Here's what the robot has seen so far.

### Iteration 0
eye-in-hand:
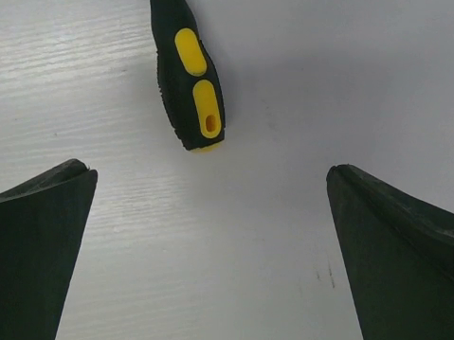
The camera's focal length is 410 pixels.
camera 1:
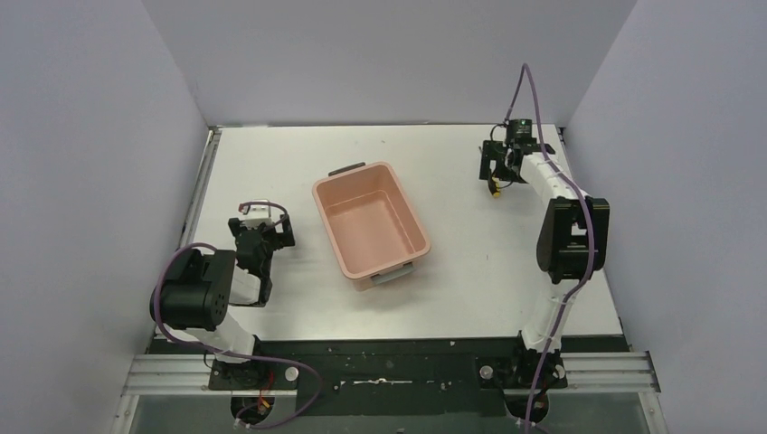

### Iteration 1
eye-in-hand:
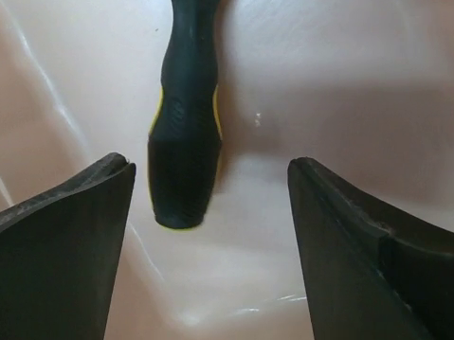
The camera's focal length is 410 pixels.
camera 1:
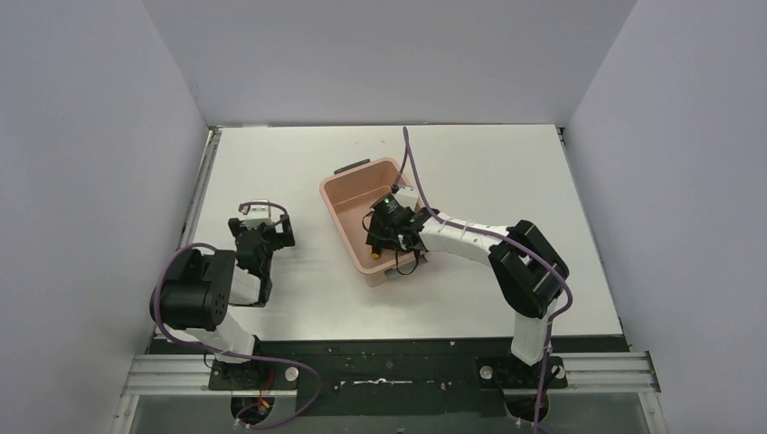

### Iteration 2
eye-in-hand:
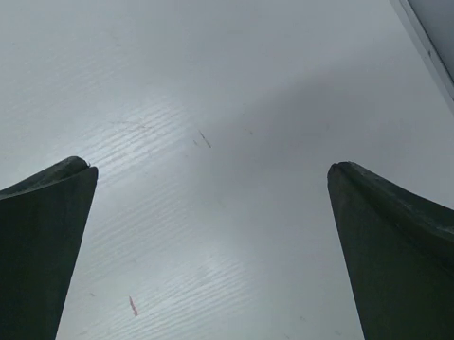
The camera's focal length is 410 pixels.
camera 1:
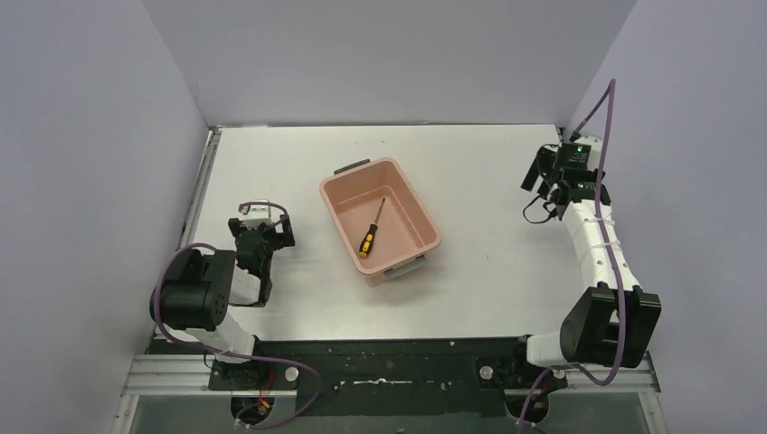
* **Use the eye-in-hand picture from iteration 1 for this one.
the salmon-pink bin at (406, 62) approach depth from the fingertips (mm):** 26
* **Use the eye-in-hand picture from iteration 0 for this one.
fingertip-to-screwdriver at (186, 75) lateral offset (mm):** 12 left
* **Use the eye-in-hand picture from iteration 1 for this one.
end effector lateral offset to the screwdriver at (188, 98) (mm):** 8 left
